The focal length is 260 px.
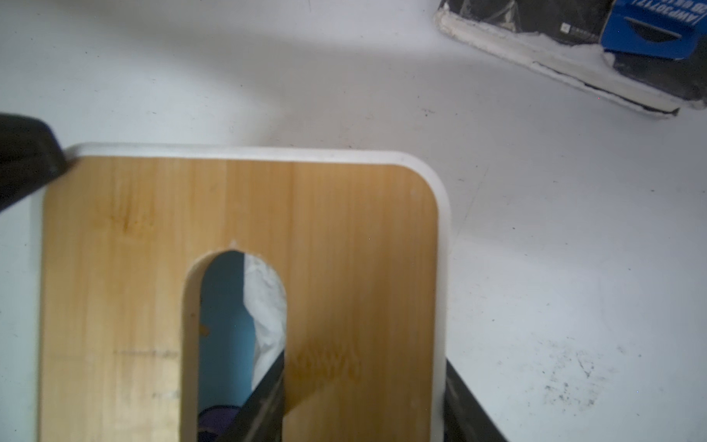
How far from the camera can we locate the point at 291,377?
7.5cm

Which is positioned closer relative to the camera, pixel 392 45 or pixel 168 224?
pixel 168 224

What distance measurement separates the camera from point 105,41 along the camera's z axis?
0.559 feet

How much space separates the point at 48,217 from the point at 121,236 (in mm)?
22

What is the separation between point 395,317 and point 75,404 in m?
0.100

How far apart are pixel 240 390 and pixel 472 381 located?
0.154m

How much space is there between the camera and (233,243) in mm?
79

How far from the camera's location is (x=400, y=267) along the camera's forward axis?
73 millimetres

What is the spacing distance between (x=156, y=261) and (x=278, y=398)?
0.052m

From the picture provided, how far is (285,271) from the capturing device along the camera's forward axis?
0.077m

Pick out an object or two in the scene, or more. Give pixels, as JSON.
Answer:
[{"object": "tissue paper", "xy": [267, 310]}]

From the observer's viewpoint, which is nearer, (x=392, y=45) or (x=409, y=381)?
(x=409, y=381)

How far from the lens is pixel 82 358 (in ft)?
0.267

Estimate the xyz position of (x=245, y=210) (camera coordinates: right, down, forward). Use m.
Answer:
(-0.032, -0.003, 0.079)

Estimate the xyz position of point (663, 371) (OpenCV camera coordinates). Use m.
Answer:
(0.204, 0.092, 0.170)

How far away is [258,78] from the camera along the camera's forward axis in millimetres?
167

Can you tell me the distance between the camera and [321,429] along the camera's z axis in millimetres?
74
